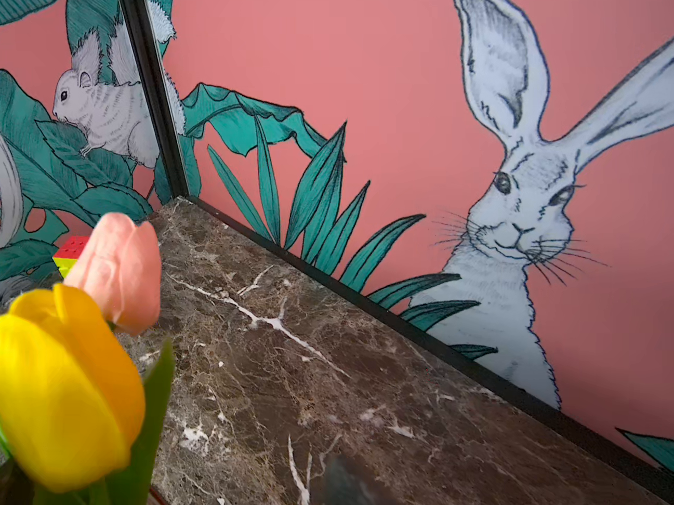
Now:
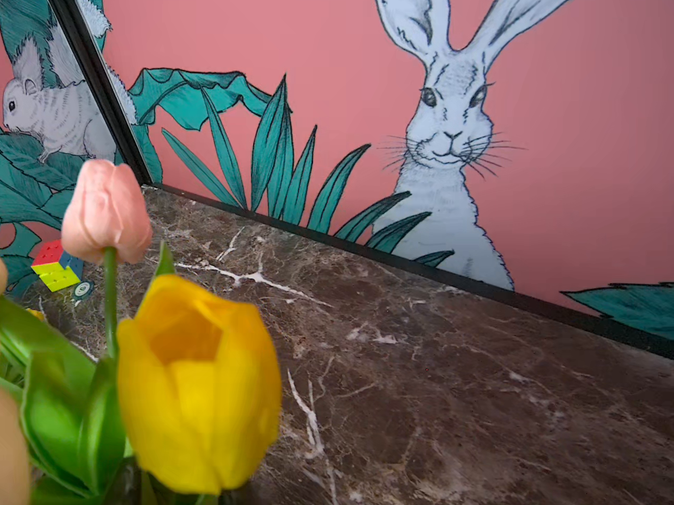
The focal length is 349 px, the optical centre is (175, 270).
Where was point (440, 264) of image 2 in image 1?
[479, 359]
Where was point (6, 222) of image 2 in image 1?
[38, 207]
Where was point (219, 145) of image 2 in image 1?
[263, 175]
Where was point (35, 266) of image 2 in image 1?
[57, 258]
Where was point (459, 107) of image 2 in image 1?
[536, 202]
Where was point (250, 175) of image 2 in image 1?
[289, 213]
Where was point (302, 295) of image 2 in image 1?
[319, 356]
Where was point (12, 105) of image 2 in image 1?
[64, 95]
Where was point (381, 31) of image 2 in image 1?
[461, 101]
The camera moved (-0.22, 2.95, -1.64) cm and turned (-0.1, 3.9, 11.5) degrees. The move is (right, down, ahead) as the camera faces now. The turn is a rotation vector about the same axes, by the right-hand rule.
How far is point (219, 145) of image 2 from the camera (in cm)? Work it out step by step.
Match in image 1: (263, 175)
Lens distortion: small, but non-square pixels can throw off triangulation
Estimated depth ~ 54.2 cm
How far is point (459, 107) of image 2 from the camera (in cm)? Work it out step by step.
Match in image 1: (536, 202)
Lens distortion: small, but non-square pixels can throw off triangulation
Estimated depth ~ 30.0 cm
